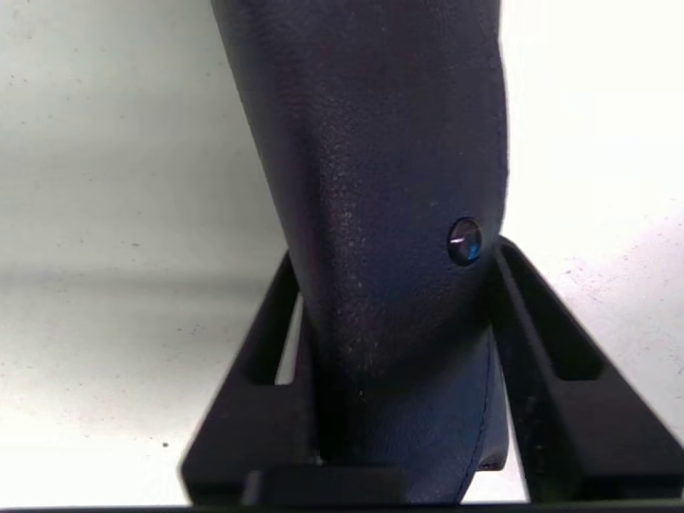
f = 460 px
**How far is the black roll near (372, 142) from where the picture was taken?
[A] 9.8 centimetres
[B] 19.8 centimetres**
A

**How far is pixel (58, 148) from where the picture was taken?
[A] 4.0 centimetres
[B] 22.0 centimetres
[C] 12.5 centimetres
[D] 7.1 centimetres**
C

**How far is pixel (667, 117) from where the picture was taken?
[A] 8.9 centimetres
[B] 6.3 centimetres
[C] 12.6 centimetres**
C

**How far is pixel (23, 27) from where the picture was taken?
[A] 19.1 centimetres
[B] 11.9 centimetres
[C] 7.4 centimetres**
B

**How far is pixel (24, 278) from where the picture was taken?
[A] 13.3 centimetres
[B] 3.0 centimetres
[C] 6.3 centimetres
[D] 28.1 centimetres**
A

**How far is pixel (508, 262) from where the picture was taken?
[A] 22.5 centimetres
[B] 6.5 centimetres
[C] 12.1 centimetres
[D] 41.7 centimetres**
C

